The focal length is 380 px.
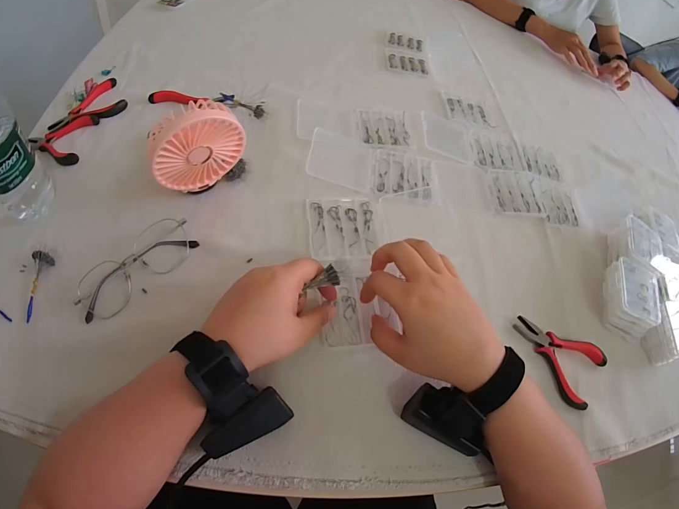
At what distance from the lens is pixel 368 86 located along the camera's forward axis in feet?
1.608

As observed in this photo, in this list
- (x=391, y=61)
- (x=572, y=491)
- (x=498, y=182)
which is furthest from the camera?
(x=391, y=61)

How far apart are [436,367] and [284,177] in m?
0.247

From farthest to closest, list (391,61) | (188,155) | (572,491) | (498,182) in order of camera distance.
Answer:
(391,61), (498,182), (188,155), (572,491)

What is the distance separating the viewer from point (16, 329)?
263 millimetres

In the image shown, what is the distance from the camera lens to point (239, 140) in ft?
1.047

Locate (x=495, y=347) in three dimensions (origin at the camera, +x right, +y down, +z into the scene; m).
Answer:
(0.113, 0.067, 0.253)

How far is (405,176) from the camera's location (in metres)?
0.414

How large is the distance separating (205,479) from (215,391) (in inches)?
3.41

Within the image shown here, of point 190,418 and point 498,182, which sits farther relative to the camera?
point 498,182

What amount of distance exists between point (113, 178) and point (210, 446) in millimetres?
302

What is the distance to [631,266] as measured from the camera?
13.84 inches

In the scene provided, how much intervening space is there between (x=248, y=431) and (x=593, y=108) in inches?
31.79

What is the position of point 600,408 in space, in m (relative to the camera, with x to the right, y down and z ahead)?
(0.275, 0.159, 0.304)

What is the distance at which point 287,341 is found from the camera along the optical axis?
258 millimetres

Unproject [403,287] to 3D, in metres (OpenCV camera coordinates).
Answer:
(0.046, 0.024, 0.271)

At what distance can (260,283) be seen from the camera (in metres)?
0.262

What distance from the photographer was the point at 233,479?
244 millimetres

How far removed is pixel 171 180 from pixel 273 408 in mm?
213

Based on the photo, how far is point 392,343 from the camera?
0.276m

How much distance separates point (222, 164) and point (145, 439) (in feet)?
0.799

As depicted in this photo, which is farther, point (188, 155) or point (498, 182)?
point (498, 182)
